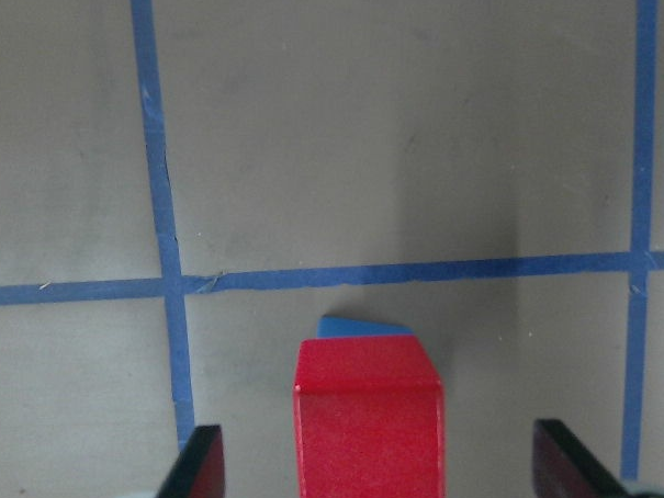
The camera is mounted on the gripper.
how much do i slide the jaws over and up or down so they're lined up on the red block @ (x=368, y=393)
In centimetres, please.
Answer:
left: 0.2 / up: 1.0
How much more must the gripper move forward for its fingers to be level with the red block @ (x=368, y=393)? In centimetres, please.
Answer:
0.9
